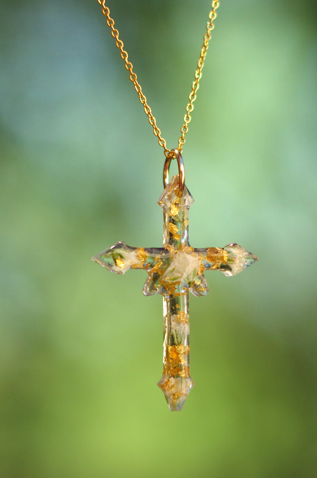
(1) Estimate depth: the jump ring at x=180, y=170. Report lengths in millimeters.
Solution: Roughly 134 mm.
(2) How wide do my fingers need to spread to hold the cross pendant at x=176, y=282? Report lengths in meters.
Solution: Roughly 0.030 m.
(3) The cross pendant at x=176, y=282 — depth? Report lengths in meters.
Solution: Roughly 0.135 m.
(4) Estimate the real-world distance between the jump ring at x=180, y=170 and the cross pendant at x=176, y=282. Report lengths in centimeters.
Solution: Roughly 2.0 cm.
